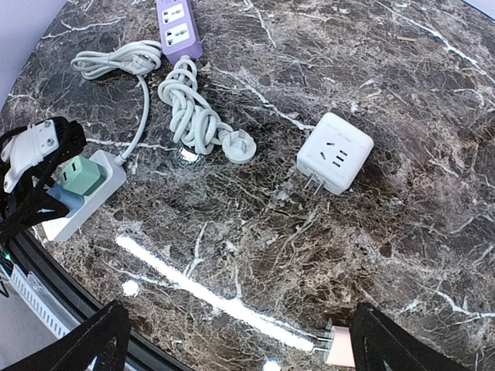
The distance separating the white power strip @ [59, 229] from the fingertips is 13.3 inches.
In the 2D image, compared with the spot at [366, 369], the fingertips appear higher.
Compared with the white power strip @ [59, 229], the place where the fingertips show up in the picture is lower.
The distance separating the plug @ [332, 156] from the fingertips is 7.0 inches.
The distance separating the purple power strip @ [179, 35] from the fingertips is 13.9 inches.
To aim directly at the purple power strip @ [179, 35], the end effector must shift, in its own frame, up.
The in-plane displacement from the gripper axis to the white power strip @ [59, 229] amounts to 10.1 inches to the left and 4.1 inches down.
